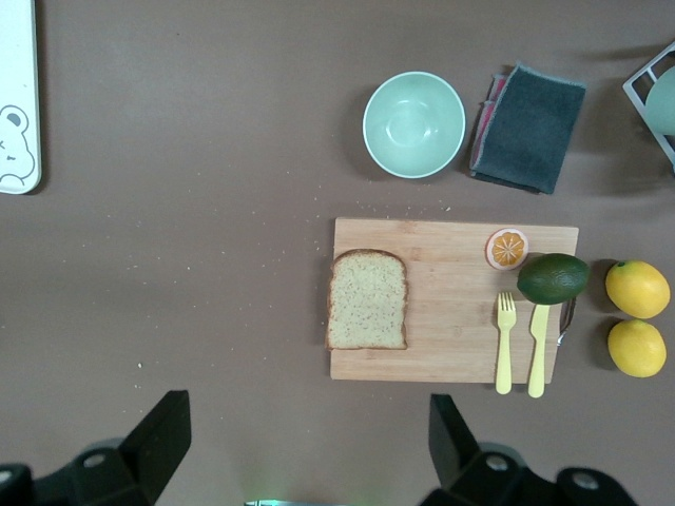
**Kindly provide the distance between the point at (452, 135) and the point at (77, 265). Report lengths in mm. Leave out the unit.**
533

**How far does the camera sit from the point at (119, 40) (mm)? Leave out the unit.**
497

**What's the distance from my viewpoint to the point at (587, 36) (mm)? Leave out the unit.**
499

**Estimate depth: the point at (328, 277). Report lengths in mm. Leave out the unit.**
574

